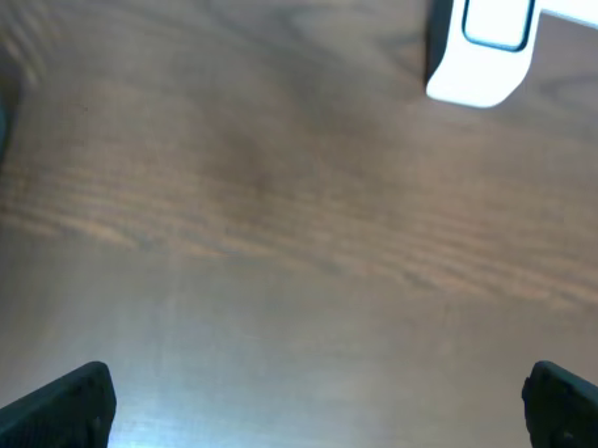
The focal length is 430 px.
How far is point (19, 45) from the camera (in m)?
0.369
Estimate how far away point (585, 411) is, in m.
0.071
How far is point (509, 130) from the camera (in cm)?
46.7
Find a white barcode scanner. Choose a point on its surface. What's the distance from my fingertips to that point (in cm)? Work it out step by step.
Where the fingertips would meet: at (311, 387), depth ≈ 9.5 cm
White barcode scanner: at (483, 30), depth ≈ 39.7 cm
Ahead = object depth − fingertip depth = 39.7 − 9.5 = 30.2 cm
Right of the fingertips ≈ 15.8 cm
Down from the fingertips ≈ -22.7 cm
Distance = √(ahead² + right² + down²) = √(30.2² + 15.8² + (-22.7)²) = 41.0 cm
